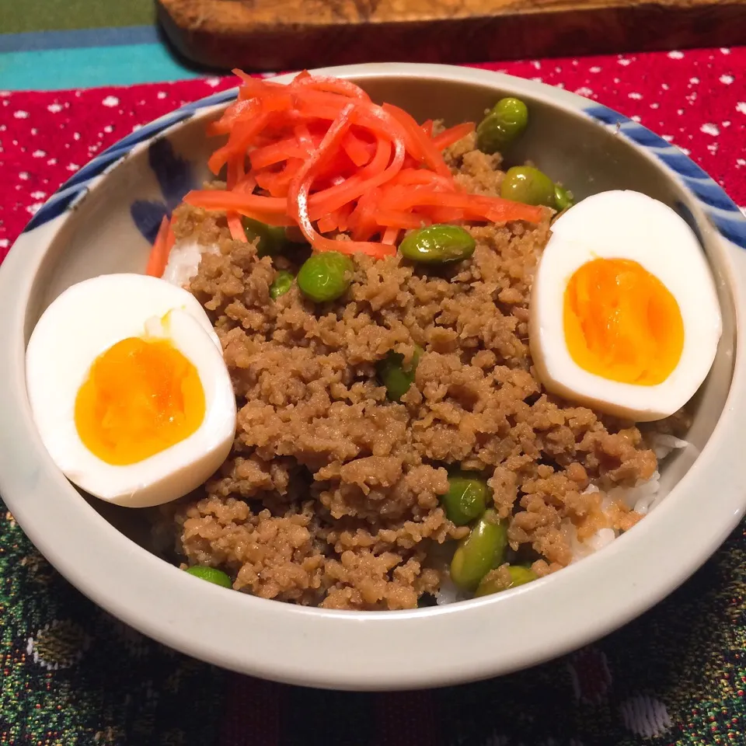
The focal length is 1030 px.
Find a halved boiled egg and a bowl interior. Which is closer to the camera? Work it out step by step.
Halved boiled egg: at (624, 308), depth ≈ 22.0 cm
Bowl interior: at (423, 96), depth ≈ 26.6 cm
Comparison: 22.0 < 26.6
Answer: halved boiled egg
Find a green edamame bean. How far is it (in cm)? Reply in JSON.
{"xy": [479, 551], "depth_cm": 20.7}
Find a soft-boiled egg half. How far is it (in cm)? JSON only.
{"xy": [130, 388], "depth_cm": 21.3}
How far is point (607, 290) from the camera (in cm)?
22.5
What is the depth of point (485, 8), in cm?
32.8
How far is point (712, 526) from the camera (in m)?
0.192
